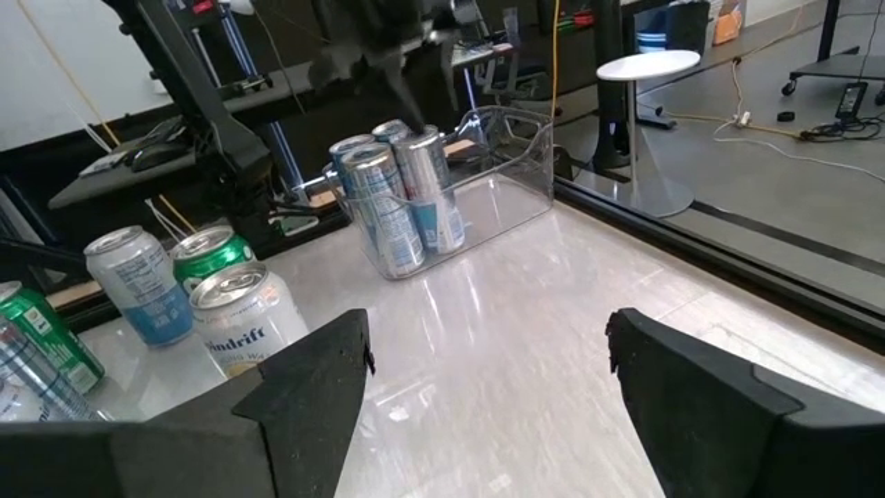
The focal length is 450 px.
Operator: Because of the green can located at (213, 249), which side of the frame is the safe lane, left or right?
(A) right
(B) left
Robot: (A)
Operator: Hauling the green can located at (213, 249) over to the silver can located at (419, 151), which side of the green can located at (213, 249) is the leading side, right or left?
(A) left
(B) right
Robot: (B)
